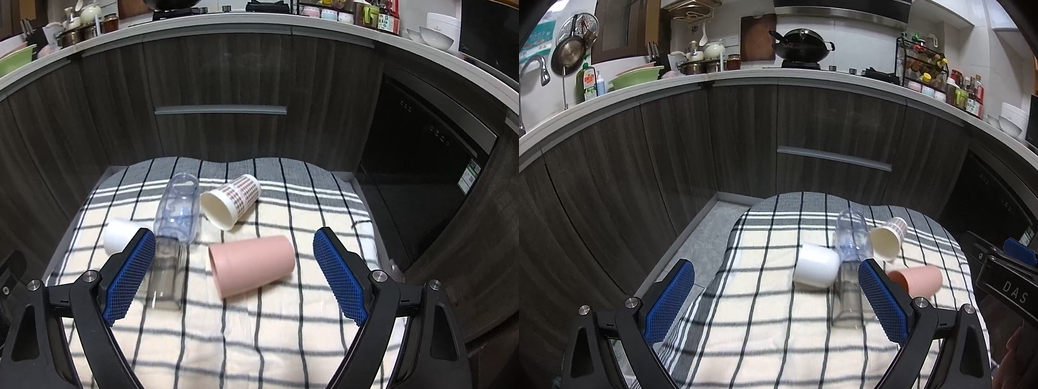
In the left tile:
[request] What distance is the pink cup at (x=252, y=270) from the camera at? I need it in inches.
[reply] 10.0 inches
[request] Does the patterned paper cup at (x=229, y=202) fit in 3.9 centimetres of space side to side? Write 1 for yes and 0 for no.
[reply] 0
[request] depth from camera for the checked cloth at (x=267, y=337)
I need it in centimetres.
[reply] 22.7 centimetres
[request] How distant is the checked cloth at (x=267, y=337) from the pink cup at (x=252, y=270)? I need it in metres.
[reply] 0.099 metres
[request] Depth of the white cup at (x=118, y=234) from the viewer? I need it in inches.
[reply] 11.2 inches
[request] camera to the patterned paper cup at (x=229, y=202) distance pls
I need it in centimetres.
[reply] 33.9 centimetres
